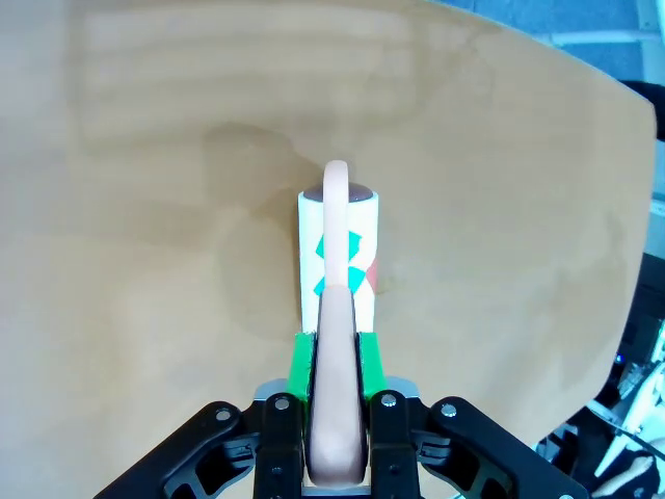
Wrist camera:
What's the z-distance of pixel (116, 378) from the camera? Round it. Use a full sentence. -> From where the picture was taken, pixel (116, 378) is about 21 centimeters away.
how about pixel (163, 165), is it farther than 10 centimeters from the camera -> yes
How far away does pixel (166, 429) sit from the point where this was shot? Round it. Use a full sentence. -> The depth of pixel (166, 429) is 24 centimeters.
